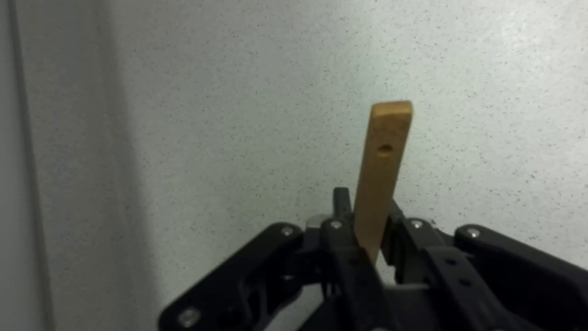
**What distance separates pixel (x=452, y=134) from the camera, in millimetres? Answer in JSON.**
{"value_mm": 300}

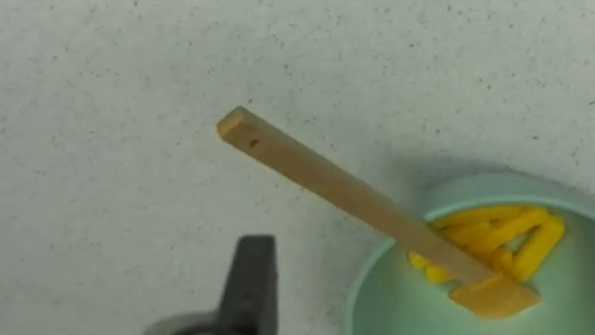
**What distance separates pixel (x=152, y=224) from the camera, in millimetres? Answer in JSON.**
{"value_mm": 507}

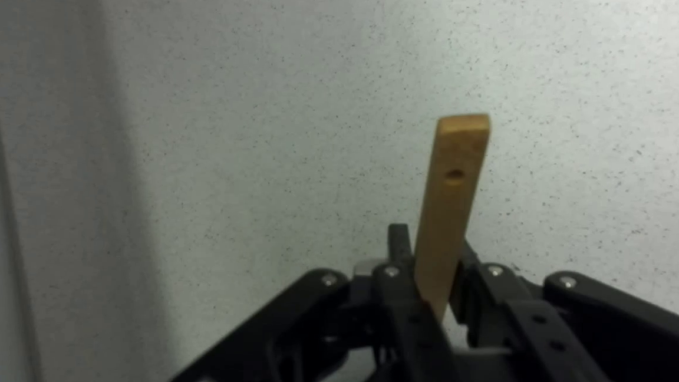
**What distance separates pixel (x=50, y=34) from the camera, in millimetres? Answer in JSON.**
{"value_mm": 450}

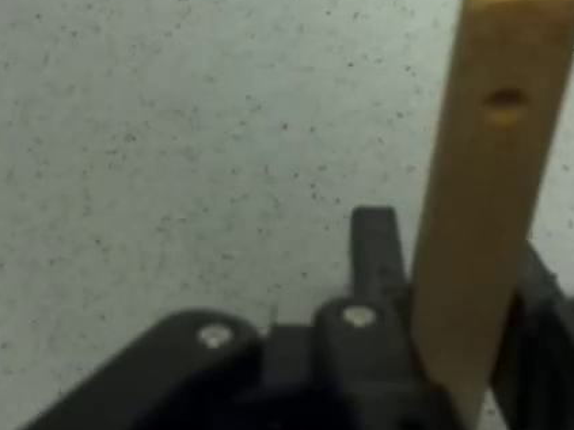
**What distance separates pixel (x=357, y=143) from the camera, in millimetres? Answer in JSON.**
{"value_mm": 317}

